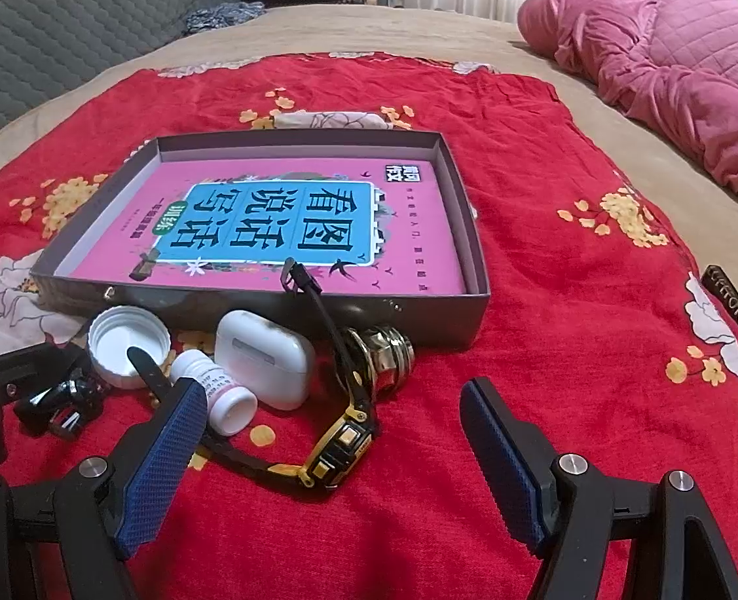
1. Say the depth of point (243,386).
~7.9 inches
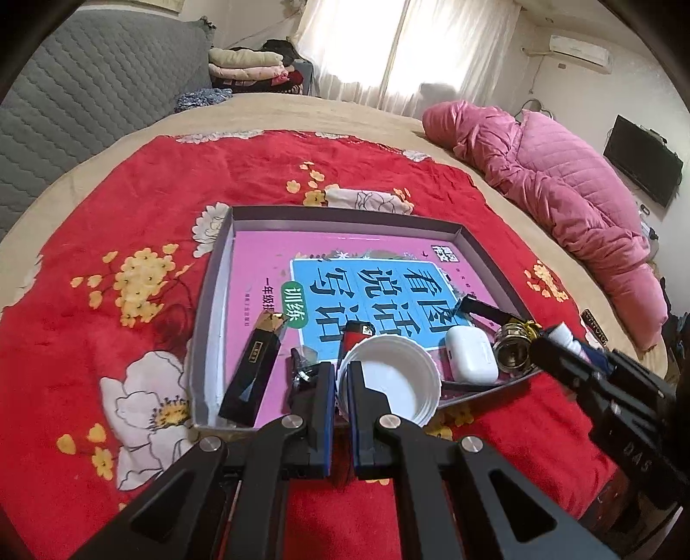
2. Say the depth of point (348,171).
~16.7 inches
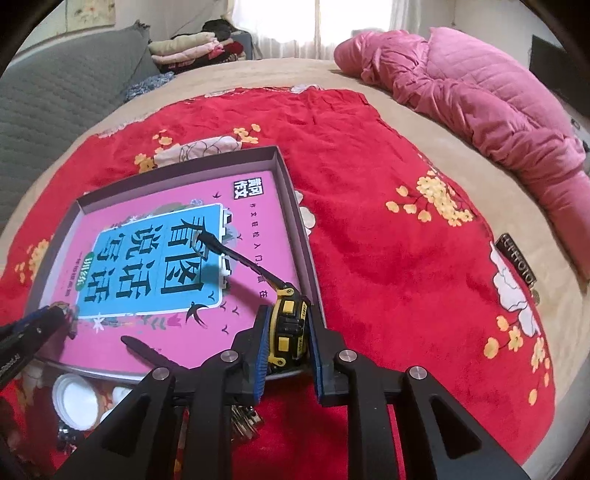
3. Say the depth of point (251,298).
~6.2 inches
